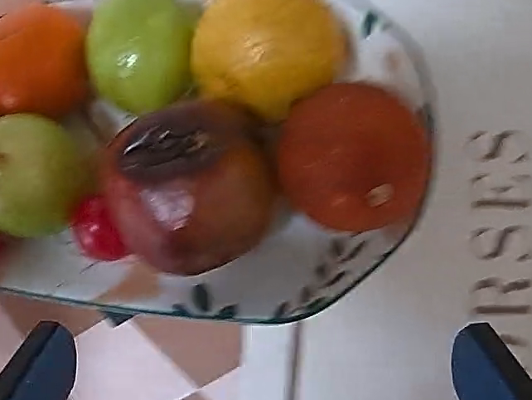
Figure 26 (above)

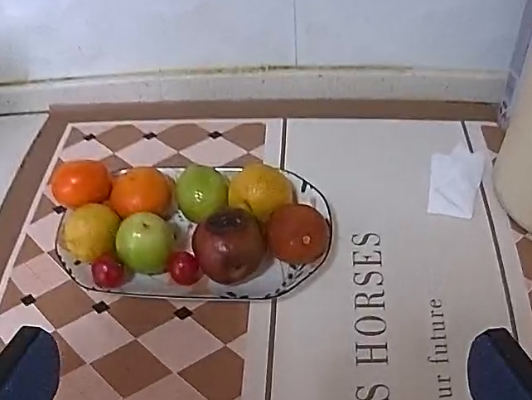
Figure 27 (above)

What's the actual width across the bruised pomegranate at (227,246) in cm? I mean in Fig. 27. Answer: 6.3
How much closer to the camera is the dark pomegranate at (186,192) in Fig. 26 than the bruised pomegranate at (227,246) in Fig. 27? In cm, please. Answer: 26.8
